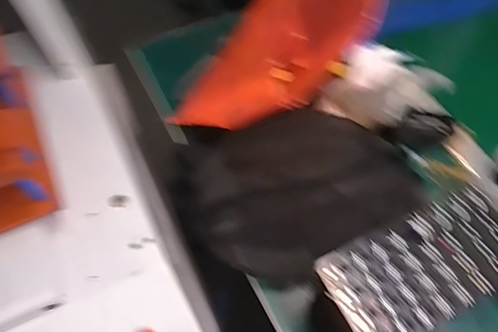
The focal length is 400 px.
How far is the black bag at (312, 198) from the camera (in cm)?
54.0
